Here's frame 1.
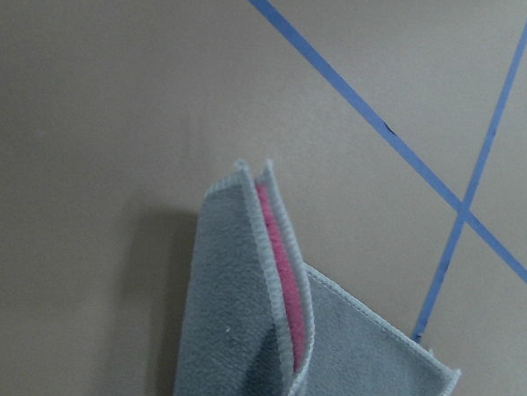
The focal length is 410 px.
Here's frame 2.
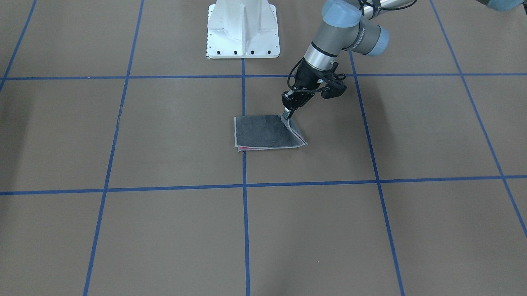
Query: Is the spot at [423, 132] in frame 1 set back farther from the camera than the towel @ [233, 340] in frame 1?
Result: Yes.
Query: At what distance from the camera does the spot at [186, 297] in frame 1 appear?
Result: 0.208 m.
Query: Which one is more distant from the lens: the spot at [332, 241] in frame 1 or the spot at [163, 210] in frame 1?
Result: The spot at [332, 241] in frame 1.
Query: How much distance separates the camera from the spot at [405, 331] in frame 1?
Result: 0.277 m.
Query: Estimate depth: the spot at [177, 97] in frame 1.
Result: 0.215 m.
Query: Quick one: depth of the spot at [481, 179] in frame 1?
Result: 0.339 m.
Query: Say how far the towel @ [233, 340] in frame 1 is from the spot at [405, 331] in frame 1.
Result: 0.149 m.
